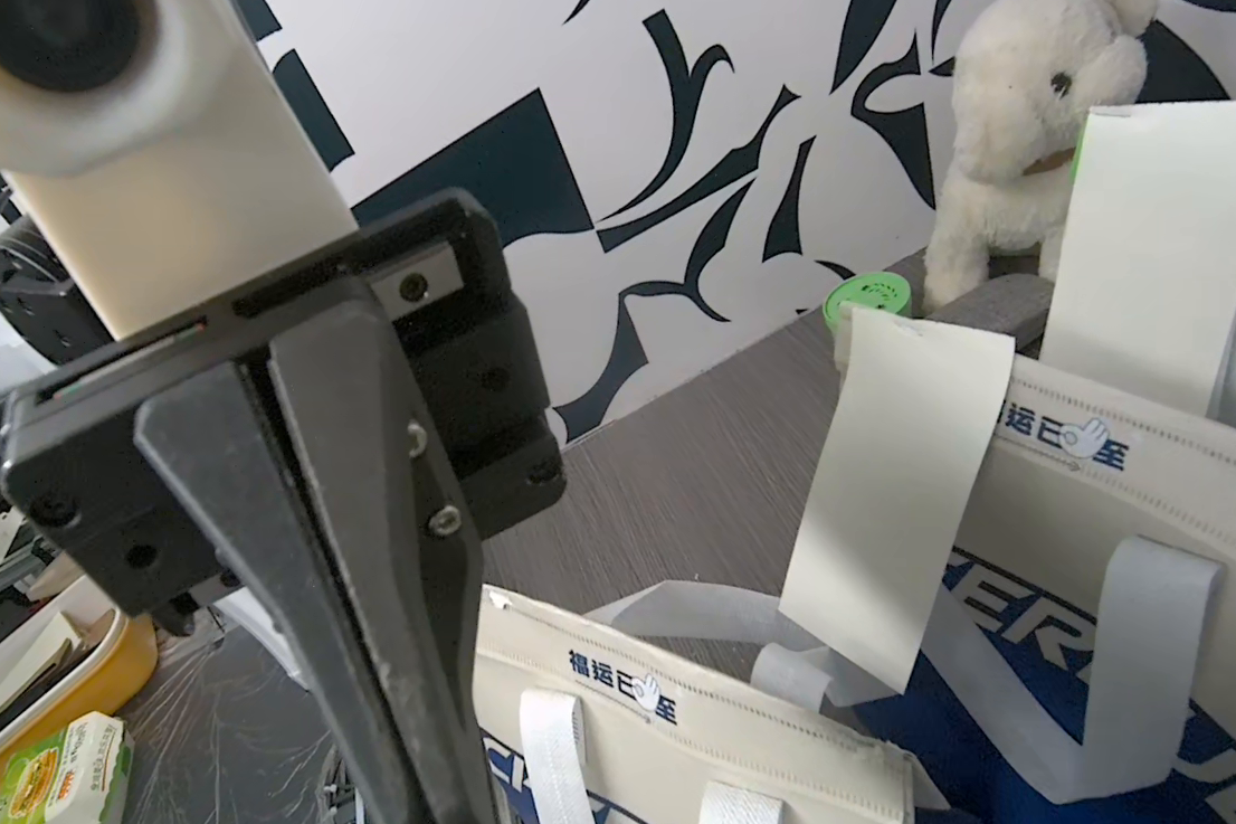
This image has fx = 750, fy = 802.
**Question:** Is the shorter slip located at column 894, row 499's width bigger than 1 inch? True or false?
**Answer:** True.

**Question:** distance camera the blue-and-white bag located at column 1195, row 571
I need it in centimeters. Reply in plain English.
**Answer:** The estimated depth of the blue-and-white bag located at column 1195, row 571 from the camera is 23.1 centimeters.

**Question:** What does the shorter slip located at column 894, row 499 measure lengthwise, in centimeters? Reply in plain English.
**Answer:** Lengthwise, the shorter slip located at column 894, row 499 comes in at around 13.6 centimeters.

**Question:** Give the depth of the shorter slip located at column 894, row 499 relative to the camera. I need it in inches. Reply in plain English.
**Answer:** The distance between the lens and the shorter slip located at column 894, row 499 is 12.3 inches.

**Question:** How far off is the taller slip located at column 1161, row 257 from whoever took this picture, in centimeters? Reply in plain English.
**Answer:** From the viewpoint of this photo, the taller slip located at column 1161, row 257 is 32.5 centimeters away.

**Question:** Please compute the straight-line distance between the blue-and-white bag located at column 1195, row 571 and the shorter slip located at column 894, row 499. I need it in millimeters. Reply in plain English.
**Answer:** The direct distance between the blue-and-white bag located at column 1195, row 571 and the shorter slip located at column 894, row 499 works out to 97 millimeters.

